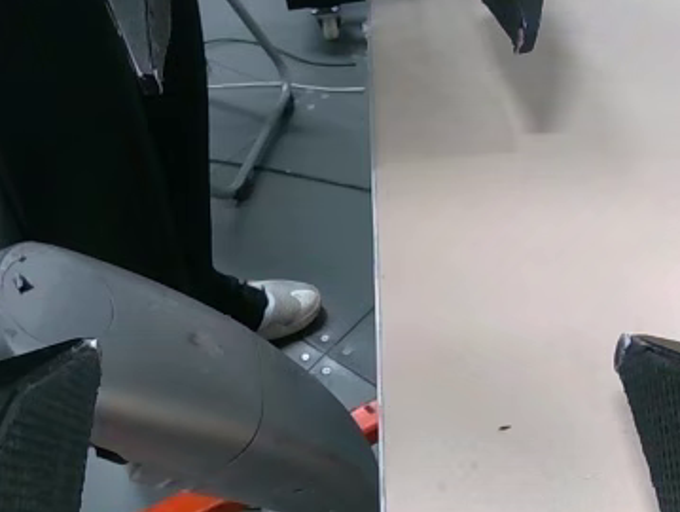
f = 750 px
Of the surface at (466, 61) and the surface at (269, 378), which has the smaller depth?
The surface at (466, 61)
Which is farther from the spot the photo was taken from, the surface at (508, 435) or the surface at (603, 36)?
The surface at (603, 36)
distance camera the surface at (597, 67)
17.5 centimetres
